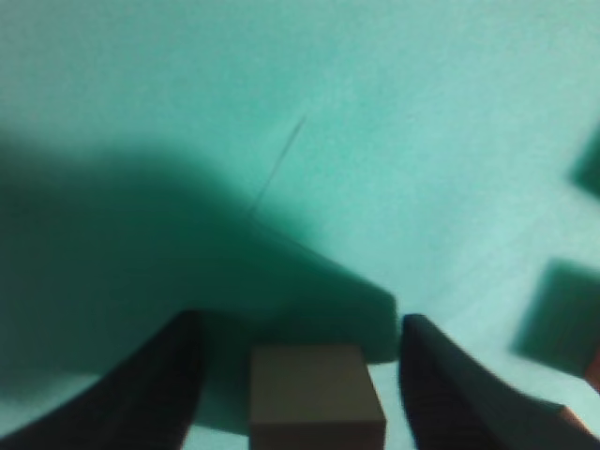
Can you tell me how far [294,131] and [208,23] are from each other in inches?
1.21

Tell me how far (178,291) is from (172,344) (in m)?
0.025

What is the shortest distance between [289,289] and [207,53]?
0.202 feet

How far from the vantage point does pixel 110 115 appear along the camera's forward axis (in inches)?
4.23

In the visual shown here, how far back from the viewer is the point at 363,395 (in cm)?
10.2

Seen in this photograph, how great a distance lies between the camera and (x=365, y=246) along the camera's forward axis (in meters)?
0.120

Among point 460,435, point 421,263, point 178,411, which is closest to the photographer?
point 460,435

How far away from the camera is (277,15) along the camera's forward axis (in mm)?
104

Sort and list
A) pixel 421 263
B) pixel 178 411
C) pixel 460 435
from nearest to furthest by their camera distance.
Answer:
pixel 460 435 → pixel 178 411 → pixel 421 263

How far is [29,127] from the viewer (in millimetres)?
107

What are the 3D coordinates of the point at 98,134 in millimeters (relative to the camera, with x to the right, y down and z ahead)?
(-48, -17, 108)

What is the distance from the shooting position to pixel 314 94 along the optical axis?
109 mm

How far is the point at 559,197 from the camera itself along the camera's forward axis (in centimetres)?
12.0

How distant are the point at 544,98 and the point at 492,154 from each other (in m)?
0.017

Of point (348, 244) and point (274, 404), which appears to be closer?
point (274, 404)

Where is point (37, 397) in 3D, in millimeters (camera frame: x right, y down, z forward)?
(-72, 52, 126)

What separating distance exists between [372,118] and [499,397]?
0.212 feet

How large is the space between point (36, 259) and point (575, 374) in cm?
15.1

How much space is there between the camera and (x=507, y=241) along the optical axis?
12.2 centimetres

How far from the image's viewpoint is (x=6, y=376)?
0.407ft

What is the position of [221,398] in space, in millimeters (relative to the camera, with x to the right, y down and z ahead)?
(-22, 53, 129)
